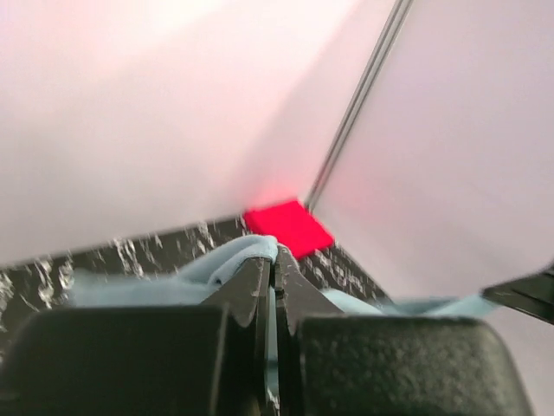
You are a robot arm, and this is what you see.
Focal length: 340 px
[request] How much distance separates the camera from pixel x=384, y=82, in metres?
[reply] Depth: 0.922 m.
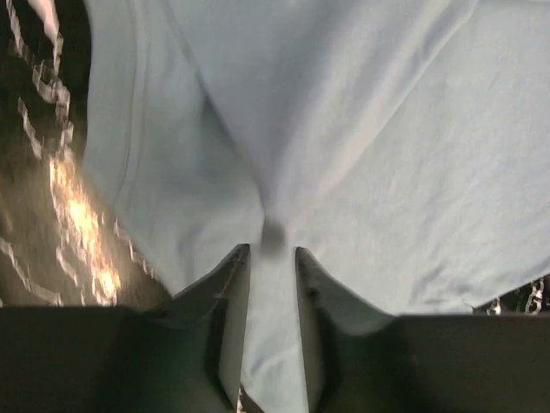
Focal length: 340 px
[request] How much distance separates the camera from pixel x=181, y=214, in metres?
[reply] Depth: 0.209 m.
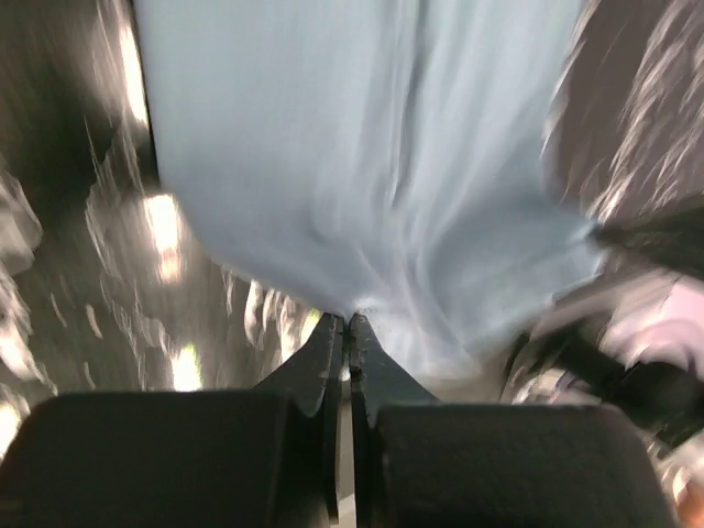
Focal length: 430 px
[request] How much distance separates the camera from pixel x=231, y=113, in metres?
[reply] Depth: 0.179 m.
